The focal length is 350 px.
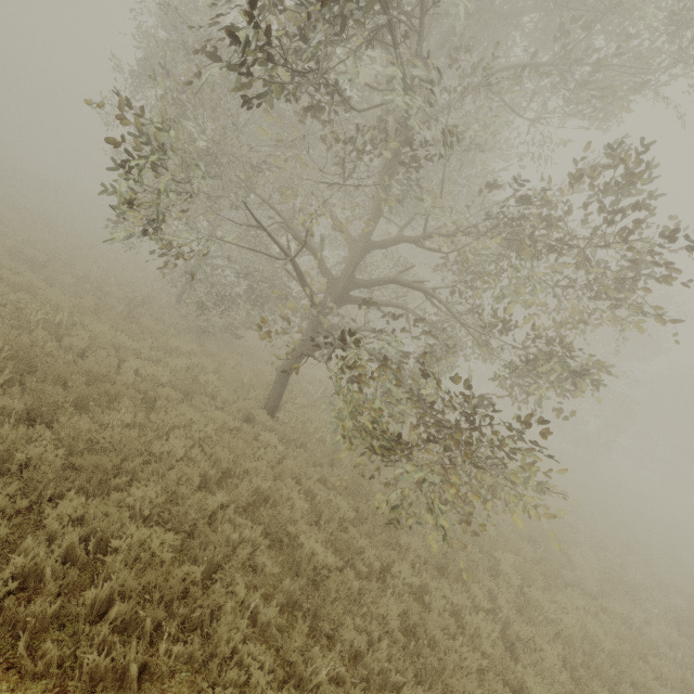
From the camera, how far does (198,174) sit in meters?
5.71

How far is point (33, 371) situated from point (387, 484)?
729cm

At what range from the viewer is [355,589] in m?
4.76

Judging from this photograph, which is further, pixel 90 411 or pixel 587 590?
pixel 587 590

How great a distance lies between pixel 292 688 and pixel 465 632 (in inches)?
116

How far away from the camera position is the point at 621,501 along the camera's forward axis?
20531mm

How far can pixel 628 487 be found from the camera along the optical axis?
2577 cm

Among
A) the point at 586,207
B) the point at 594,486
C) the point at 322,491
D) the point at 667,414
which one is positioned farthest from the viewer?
the point at 667,414

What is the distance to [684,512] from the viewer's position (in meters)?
29.0

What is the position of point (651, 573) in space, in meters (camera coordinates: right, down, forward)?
(10.32, 7.67, 11.77)

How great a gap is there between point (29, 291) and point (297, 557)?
1071cm

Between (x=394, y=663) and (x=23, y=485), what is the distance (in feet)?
16.9

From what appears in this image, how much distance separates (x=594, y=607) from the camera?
7.83 meters

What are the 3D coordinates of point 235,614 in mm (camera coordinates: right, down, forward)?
(-1360, 3271, 4246)

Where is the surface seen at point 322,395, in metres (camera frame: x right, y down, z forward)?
(-0.93, 1.83, 13.16)

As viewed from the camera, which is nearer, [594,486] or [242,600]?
[242,600]

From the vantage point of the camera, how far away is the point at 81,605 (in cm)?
364

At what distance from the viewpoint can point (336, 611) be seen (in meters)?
4.43

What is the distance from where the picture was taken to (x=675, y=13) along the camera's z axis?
21.1 ft

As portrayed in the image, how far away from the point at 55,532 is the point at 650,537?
79.4 feet

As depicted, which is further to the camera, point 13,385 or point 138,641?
point 13,385

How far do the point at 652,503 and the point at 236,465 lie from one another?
101 ft

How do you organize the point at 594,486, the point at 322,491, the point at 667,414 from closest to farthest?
the point at 322,491 < the point at 594,486 < the point at 667,414
